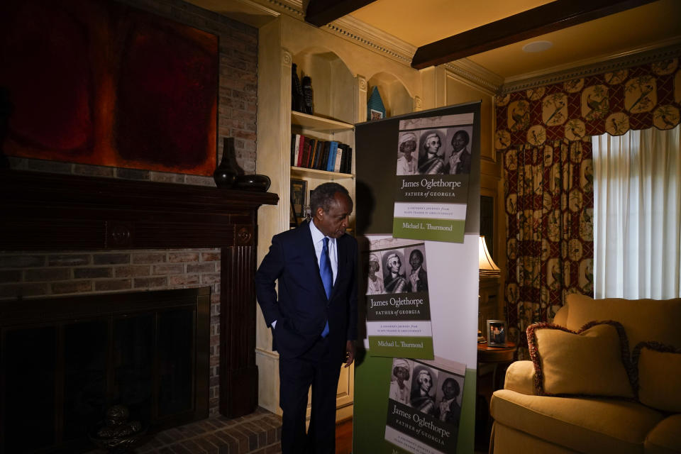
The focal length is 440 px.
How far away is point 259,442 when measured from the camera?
2.59 meters

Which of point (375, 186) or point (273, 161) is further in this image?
point (273, 161)

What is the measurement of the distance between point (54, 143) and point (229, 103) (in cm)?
108

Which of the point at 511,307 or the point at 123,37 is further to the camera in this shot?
the point at 511,307

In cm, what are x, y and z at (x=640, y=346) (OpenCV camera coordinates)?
(174, 69, 254)

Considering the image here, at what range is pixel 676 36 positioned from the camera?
3.57 m

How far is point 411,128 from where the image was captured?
7.57ft

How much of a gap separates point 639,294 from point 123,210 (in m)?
4.19

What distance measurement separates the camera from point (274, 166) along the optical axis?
295cm

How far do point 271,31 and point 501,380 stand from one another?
3.00 metres

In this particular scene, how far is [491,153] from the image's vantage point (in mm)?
4703

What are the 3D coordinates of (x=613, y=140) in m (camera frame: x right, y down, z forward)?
(2.55, -0.81, 4.09)

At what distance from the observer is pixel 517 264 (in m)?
4.59

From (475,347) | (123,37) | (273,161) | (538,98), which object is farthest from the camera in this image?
(538,98)

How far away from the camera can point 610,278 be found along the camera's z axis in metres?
4.11

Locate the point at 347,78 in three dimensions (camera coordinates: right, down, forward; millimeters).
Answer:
(54, -1193, 3512)

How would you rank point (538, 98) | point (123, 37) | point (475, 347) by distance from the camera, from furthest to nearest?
point (538, 98)
point (123, 37)
point (475, 347)

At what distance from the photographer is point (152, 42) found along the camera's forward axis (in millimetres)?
2572

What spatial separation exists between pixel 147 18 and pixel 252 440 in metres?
2.54

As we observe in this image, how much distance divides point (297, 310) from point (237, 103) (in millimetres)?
1605

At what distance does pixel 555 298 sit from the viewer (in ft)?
14.1

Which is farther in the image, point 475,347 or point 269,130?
point 269,130

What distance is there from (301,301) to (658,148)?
3.62 meters
